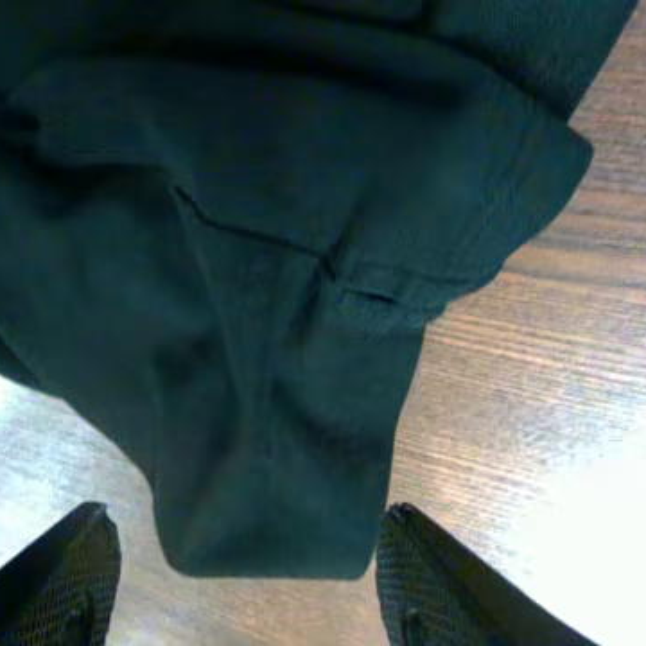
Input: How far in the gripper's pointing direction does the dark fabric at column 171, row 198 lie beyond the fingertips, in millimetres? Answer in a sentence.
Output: The forward offset of the dark fabric at column 171, row 198 from the gripper's fingertips along the approach axis is 130mm.
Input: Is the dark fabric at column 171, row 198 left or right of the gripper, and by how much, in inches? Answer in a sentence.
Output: I need to move sideways to line up with the dark fabric at column 171, row 198, and the move is 1.0in to the left.
